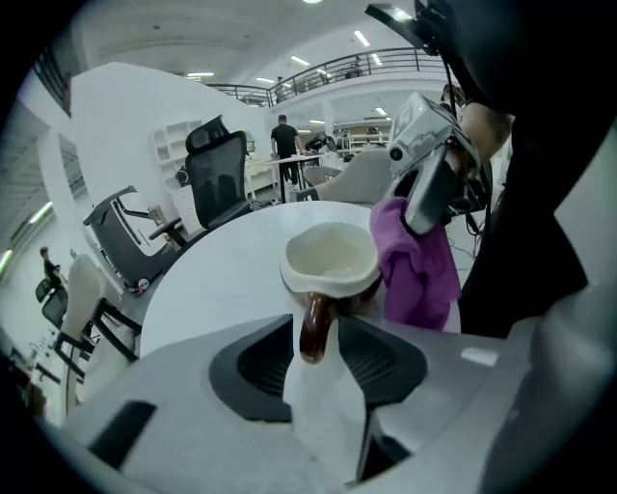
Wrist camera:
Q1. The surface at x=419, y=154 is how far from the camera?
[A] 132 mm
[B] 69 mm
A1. A

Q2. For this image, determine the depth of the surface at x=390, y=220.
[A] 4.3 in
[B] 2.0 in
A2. A

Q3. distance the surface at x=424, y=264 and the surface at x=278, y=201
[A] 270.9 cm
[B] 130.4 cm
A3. A

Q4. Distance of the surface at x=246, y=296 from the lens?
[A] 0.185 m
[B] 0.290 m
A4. A

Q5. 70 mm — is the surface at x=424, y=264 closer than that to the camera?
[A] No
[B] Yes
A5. A

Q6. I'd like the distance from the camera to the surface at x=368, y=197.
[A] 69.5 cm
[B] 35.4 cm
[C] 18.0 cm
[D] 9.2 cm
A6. A

